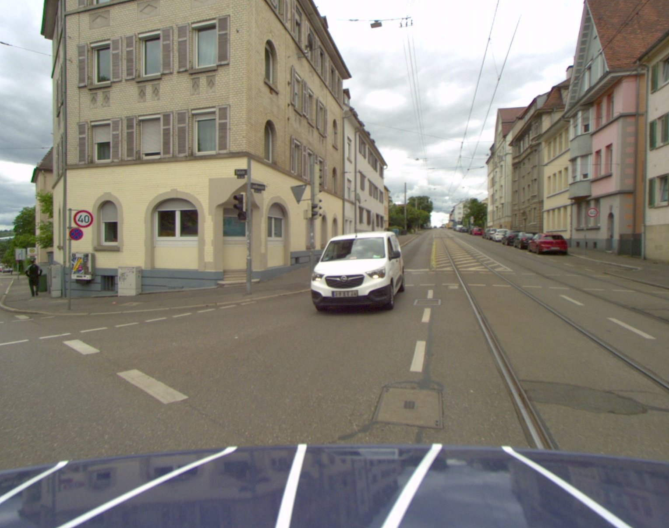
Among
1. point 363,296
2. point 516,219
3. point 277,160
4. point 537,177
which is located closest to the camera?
point 363,296

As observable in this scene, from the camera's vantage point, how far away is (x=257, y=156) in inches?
544

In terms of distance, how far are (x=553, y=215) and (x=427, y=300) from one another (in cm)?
3344

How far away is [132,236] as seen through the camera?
14382 mm

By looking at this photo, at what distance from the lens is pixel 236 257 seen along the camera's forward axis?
1446 cm

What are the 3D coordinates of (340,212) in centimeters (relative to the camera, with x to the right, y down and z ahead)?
(22, -347, 2656)

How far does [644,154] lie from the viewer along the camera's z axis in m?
24.7

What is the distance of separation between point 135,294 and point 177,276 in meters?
1.77

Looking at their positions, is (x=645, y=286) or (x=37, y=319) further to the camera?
(x=645, y=286)

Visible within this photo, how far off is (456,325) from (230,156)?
360 inches

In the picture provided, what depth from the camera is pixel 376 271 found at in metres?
9.54

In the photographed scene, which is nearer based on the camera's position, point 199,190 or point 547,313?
point 547,313

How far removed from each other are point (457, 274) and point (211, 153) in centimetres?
1160

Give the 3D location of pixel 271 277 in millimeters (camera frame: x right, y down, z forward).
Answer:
(-2543, 492, 15402)

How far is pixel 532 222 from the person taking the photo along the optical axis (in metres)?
50.6

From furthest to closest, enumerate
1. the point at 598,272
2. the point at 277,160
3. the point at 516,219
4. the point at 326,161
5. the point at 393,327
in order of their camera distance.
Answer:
the point at 516,219
the point at 326,161
the point at 598,272
the point at 277,160
the point at 393,327

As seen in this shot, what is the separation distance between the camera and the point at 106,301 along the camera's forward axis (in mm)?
14111

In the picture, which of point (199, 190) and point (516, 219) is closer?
point (199, 190)

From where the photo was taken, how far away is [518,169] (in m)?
56.8

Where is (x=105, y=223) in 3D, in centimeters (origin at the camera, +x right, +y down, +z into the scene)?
(-906, -161, 1487)

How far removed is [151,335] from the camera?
26.5ft

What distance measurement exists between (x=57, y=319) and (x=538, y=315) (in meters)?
12.9

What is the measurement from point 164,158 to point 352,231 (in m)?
18.8
